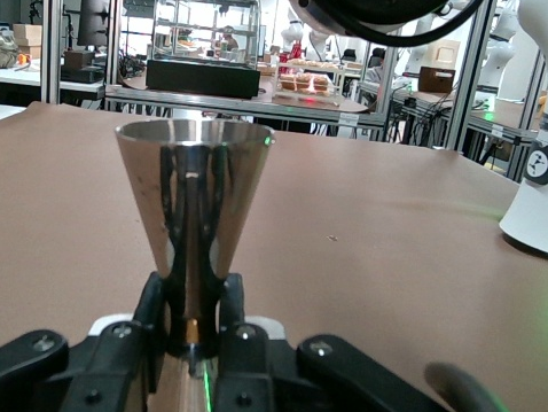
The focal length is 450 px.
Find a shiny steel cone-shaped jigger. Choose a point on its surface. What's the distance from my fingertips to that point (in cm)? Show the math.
Where the fingertips would meet: pixel (194, 314), depth ≈ 16.4 cm
Shiny steel cone-shaped jigger: pixel (194, 170), depth ≈ 11.2 cm
Ahead = object depth - fingertip depth = 11.2 - 16.4 = -5.2 cm
Right of the fingertips ≈ 0.3 cm
Down from the fingertips ≈ -5.6 cm
Distance = sqrt(ahead^2 + right^2 + down^2) = sqrt((-5.2)^2 + 0.3^2 + (-5.6)^2) = 7.6 cm
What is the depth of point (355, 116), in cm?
188.4
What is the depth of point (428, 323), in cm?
41.8
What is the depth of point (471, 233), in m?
0.65
